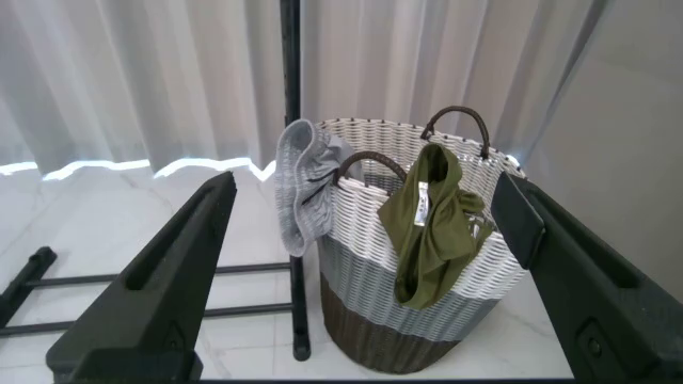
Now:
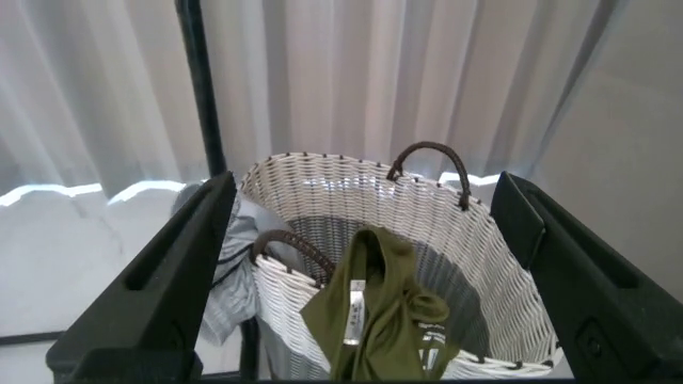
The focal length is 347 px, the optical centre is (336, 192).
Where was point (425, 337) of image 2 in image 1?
[470, 218]
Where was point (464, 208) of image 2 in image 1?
[484, 157]
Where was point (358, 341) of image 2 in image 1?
[424, 223]
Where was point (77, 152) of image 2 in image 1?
[126, 131]
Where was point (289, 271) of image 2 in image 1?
[366, 186]
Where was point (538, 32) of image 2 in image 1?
[538, 28]
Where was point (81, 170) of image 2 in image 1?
[129, 148]
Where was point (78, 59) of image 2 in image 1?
[137, 46]
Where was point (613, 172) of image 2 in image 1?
[603, 145]
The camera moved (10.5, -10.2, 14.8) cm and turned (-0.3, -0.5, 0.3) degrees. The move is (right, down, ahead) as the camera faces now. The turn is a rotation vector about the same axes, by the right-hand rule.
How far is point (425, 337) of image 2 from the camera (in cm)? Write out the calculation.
Match in image 1: (470, 218)
Lens distortion: small
Without the rotation = (470, 218) rotated by (0.3, 0.5, -0.3) degrees = (474, 216)
Parallax in y = 216 - 337 = -121 px
Pixels from centre = 216 - 192 = 24 px
Depth = (focal length * move down - pixels from centre * move ahead) / parallax = (347 * (-10.2) - 24 * 14.8) / (-121) = (-3539.4 - 355.2) / (-121) = -3894.6 / (-121) = 32.2 cm
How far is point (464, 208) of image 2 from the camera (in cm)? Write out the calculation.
Match in image 1: (484, 157)
Lens distortion: small
Without the rotation = (484, 157) rotated by (0.3, 0.5, -0.3) degrees = (487, 154)
Parallax in y = 154 - 208 = -54 px
Pixels from centre = 154 - 192 = -38 px
Depth = (focal length * move down - pixels from centre * move ahead) / parallax = (347 * (-10.2) - (-38) * 14.8) / (-54) = (-3539.4 - (-562.4)) / (-54) = -2977 / (-54) = 55.1 cm
